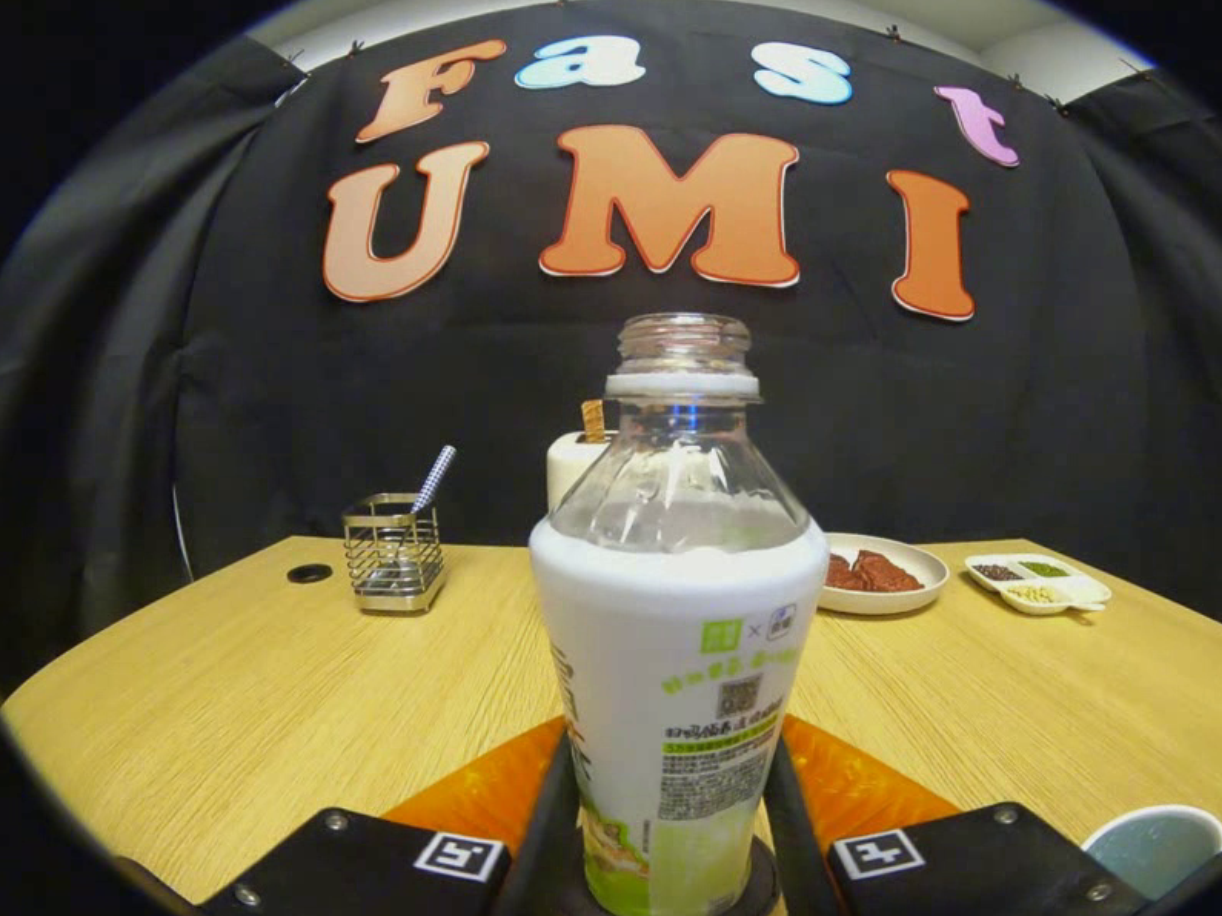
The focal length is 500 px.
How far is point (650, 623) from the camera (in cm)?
7.8
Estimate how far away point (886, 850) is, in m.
0.06
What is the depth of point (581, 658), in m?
0.09
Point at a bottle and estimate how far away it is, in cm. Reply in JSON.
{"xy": [678, 546], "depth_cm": 8.1}
